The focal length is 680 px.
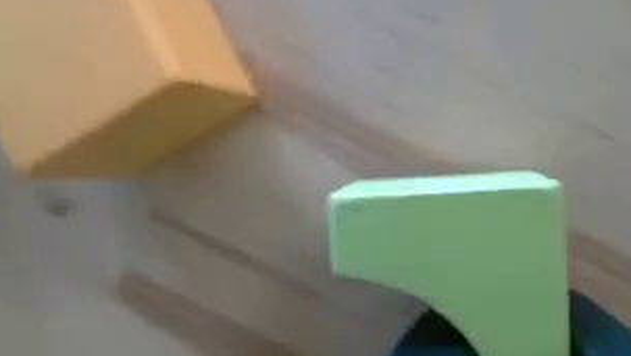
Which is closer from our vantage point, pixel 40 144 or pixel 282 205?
pixel 40 144

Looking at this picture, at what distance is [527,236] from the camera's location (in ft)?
0.26

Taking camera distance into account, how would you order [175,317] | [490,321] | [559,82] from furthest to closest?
1. [175,317]
2. [559,82]
3. [490,321]

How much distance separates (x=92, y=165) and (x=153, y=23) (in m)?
0.03

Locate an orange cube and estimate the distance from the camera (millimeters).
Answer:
(84, 28), 98 millimeters

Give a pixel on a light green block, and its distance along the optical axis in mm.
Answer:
[471, 275], 81 mm

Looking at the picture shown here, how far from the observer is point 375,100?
4.60 inches

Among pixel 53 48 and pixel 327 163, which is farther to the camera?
pixel 327 163

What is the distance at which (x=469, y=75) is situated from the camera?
112mm

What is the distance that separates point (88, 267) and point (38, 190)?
17 mm

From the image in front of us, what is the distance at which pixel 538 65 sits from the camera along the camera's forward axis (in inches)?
4.26

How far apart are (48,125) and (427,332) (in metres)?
0.06

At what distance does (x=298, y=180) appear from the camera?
122mm

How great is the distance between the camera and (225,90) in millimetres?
109

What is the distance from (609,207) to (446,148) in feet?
0.10

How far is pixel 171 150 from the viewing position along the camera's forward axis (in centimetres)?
12.6

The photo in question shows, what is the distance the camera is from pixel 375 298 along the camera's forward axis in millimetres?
118

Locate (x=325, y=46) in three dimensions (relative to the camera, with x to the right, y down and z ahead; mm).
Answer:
(2, -23, 119)

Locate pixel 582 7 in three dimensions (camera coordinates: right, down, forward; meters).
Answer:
(0.043, -0.028, 0.106)
